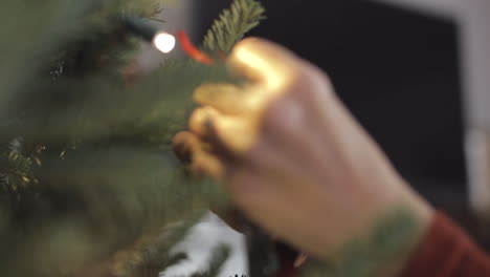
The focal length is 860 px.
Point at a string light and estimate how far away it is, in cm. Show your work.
Position in the image: (151, 34)
Endpoints: (124, 18), (174, 47)
Span in the image = sqrt((174 - 124)**2 + (47 - 18)**2) = 58 px
True span ~ 3.5 cm
Depth = focal length * true span / span in the image = 860 * 3.5 / 58 = 51.9 cm
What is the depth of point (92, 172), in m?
0.407
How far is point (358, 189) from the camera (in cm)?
48.1
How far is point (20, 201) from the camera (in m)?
0.472
